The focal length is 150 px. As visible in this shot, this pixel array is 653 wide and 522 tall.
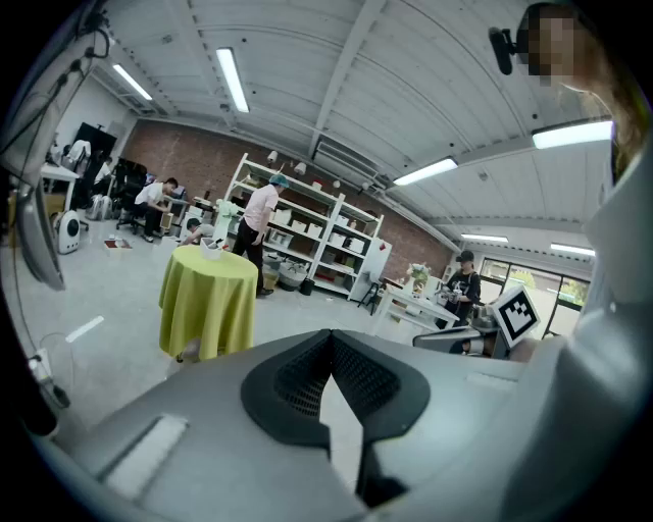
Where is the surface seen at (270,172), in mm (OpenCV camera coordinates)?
(-1026, -1568, 2456)

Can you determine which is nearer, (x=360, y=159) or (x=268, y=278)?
(x=268, y=278)

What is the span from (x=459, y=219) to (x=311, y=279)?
384.7 cm

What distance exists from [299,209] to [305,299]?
160.4cm

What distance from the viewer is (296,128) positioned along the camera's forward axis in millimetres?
2413

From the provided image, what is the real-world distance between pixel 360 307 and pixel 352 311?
0.416 m

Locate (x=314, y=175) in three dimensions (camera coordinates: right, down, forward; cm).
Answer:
(-29.9, -188.7, 318.9)

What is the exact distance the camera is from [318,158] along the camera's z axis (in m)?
2.794

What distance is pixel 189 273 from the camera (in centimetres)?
54.0

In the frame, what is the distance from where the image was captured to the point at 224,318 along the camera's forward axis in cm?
73.7

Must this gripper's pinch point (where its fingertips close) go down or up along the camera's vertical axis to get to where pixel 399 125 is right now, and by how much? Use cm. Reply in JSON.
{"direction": "up", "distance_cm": 187.7}

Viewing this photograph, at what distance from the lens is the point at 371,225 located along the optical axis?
3.674 meters

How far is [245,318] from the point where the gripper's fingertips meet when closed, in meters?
0.898

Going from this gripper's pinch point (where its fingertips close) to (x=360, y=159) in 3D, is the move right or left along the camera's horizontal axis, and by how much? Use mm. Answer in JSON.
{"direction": "right", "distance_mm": 625}

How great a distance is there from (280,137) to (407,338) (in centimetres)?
482.5

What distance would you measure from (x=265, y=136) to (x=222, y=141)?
99.2 centimetres

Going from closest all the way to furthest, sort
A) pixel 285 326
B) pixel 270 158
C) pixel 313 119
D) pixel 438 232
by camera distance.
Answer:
1. pixel 285 326
2. pixel 313 119
3. pixel 270 158
4. pixel 438 232

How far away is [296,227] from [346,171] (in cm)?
159.4

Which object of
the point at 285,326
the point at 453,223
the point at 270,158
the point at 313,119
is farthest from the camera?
the point at 453,223

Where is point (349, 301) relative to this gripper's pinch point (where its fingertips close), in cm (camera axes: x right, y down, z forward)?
(45.3, 84.3, 313.1)

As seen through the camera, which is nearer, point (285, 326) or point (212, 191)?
point (285, 326)

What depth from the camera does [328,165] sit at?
2972 millimetres

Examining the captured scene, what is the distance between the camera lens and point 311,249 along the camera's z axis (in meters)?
3.376

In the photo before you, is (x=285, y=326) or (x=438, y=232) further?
(x=438, y=232)

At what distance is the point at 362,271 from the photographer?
3.217m

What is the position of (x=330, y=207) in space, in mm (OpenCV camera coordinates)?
(43, -1159, 3289)

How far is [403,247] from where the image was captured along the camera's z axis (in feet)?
13.481
